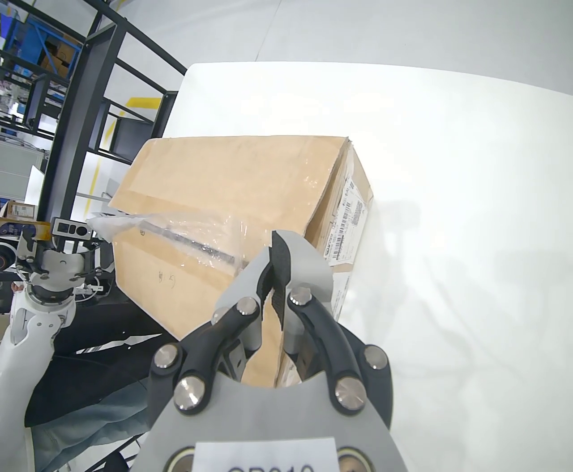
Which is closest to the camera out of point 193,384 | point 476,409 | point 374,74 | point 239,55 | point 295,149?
point 193,384

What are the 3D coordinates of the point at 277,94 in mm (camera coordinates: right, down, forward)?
(-4, -266, 393)

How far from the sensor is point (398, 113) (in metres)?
0.285

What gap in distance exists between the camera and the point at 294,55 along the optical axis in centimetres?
104.9

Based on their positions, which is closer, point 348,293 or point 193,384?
point 193,384

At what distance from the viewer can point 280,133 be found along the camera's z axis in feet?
1.248

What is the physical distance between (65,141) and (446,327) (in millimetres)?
1122

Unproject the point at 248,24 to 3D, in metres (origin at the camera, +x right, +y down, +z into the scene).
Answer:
(-0.190, -1.318, 1.238)

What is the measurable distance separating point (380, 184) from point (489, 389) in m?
0.269

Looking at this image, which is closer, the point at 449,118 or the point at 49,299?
the point at 449,118

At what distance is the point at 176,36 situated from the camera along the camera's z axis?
1.621 meters

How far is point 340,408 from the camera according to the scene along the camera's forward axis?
0.052m

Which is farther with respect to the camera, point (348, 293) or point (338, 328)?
point (348, 293)

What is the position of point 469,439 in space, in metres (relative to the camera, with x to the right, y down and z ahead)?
(0.221, 0.234, 0.225)

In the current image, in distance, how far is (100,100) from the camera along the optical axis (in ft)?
1.819

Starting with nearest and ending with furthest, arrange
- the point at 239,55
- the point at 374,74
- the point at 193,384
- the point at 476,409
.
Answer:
the point at 193,384 → the point at 476,409 → the point at 374,74 → the point at 239,55

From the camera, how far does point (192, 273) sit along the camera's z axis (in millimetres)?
223

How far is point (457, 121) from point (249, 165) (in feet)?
0.878

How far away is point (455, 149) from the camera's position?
0.251m

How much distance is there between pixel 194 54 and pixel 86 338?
1.829 meters

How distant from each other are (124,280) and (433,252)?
417 mm

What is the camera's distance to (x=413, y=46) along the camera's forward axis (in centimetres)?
78.3

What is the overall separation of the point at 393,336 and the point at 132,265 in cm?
35.6
